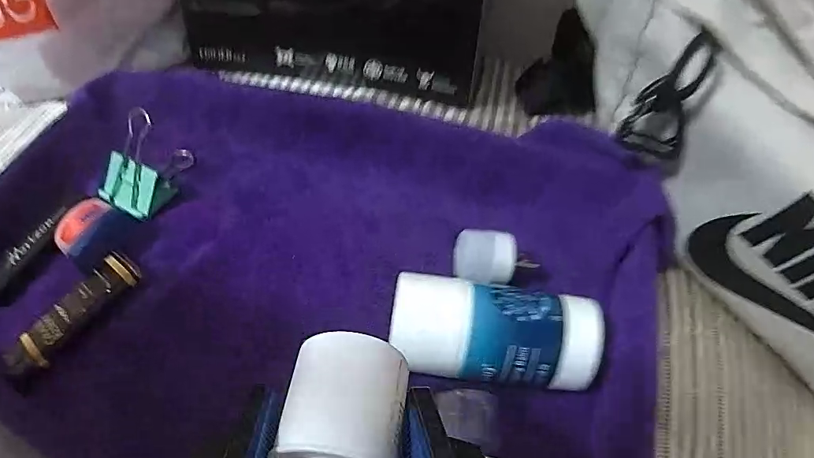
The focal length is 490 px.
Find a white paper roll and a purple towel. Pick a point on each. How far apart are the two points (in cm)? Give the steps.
White paper roll: at (349, 387), depth ≈ 10.7 cm
Purple towel: at (310, 202), depth ≈ 23.9 cm
Gap in the image plane ≈ 6.4 cm
Depth gap = 23.9 - 10.7 = 13.2 cm
Total distance = √(gap in the image plane² + depth gap²) = √(6.4² + 13.2²) = 14.7 cm
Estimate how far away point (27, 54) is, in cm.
27.5
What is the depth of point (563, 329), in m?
0.153
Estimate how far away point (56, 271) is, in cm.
21.9
